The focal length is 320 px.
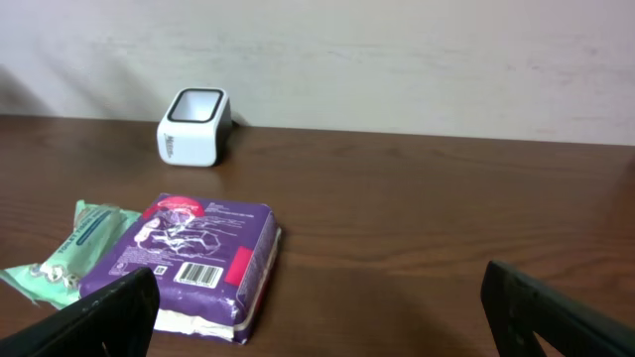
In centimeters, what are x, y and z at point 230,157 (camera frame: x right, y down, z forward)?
(-13.2, -3.2, 50.9)

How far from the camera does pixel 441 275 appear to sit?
1.011 ft

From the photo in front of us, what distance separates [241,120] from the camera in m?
0.600

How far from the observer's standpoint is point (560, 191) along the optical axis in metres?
0.429

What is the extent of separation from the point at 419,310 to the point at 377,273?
51 millimetres

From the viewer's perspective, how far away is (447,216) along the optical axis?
0.383 meters

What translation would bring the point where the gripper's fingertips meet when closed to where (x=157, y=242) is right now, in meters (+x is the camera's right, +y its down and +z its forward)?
(-0.126, 0.018, 0.162)

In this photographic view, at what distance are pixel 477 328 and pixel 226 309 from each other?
20.1 cm

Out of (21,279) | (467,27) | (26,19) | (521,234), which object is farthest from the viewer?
(26,19)

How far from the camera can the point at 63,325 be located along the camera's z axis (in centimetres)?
6.5

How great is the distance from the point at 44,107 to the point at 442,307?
0.769m

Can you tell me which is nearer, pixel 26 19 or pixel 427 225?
pixel 427 225

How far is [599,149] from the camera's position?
0.538m

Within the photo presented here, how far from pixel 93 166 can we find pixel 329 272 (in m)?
0.403

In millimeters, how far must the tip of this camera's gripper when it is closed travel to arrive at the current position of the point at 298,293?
210

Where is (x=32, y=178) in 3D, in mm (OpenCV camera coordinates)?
(-402, 1, 454)

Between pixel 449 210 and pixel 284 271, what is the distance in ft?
0.710

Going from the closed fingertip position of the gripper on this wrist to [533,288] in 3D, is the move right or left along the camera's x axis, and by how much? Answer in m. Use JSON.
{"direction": "right", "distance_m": 0.051}

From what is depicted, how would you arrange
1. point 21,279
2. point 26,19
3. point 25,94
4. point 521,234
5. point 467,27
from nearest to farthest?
point 21,279 → point 521,234 → point 467,27 → point 26,19 → point 25,94

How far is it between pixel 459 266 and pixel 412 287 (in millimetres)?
59

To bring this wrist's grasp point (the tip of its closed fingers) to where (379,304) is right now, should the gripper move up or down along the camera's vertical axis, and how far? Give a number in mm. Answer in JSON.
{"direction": "down", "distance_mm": 77}

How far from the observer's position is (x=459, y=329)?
0.260 m

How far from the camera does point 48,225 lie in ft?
1.209

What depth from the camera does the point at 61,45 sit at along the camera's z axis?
558mm

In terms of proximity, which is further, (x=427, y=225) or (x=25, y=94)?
(x=25, y=94)

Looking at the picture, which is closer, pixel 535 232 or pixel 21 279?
pixel 21 279

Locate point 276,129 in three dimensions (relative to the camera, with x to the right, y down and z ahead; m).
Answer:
(-0.071, -0.089, 0.599)
